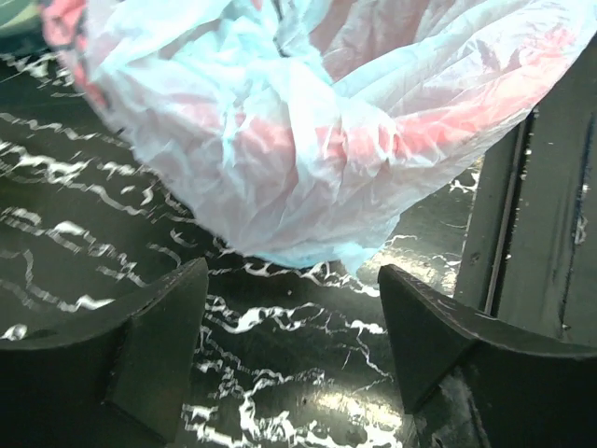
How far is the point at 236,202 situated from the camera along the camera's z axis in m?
0.149

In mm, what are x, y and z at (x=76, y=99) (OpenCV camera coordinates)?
(-226, -129, 362)

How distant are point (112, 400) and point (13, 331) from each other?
1.059 ft

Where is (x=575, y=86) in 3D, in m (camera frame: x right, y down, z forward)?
(0.296, -0.152, 0.387)

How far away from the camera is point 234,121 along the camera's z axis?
0.419ft

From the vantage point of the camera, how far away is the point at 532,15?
0.135 m

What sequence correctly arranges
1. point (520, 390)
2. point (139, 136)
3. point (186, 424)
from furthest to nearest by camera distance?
point (186, 424), point (139, 136), point (520, 390)

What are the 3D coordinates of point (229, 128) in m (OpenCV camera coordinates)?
(-0.024, -0.034, 0.126)

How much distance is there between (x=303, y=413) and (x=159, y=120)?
278mm

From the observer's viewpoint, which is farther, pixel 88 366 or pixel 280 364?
pixel 280 364

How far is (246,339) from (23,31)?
354mm

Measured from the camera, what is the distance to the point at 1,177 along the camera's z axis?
0.343 meters

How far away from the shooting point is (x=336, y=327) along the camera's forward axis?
330mm

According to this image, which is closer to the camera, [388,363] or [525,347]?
[525,347]

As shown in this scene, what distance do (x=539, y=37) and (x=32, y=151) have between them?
1.348ft

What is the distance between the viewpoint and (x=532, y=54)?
0.132m

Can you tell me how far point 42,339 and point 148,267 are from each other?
0.919ft

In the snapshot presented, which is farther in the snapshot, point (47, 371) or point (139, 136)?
point (139, 136)

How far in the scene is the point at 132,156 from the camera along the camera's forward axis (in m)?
0.353

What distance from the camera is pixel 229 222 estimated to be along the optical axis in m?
0.163

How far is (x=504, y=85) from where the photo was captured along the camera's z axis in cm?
13.1

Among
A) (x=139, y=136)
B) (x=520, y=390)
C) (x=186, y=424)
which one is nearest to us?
(x=520, y=390)

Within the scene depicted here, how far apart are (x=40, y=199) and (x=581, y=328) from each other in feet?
1.713
